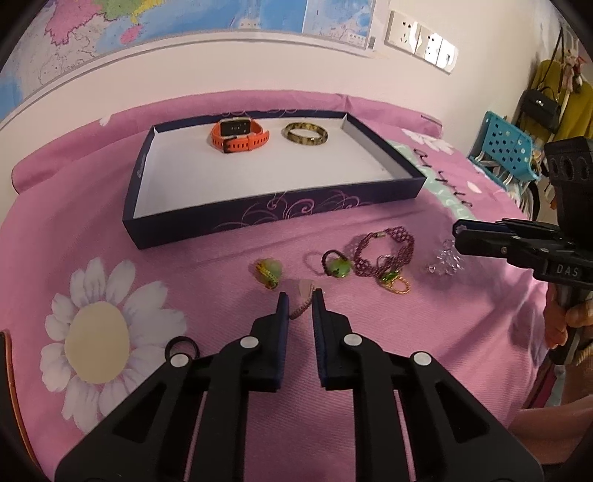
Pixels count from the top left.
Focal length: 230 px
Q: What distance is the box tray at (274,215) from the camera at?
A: 17.9 cm.
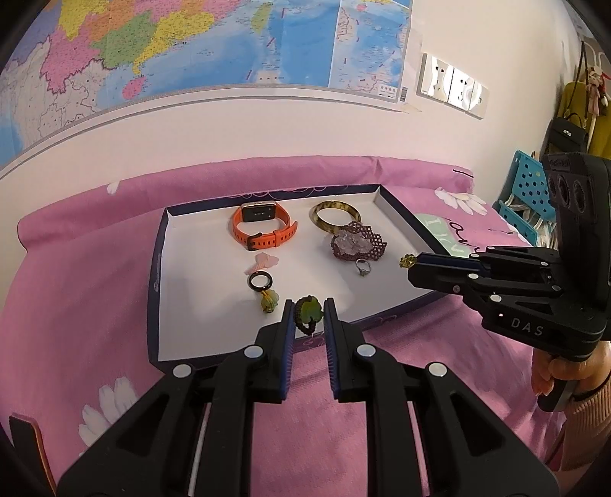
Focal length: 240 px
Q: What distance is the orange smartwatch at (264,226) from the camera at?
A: 27.2 cm.
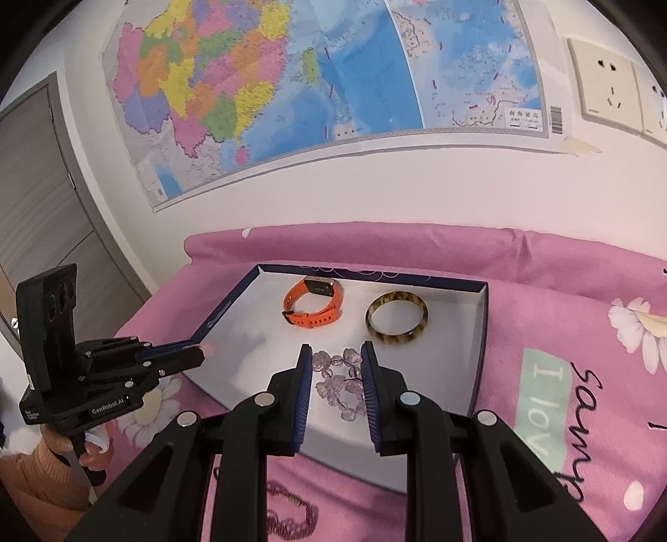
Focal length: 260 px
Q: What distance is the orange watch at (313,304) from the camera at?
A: 29.7 cm.
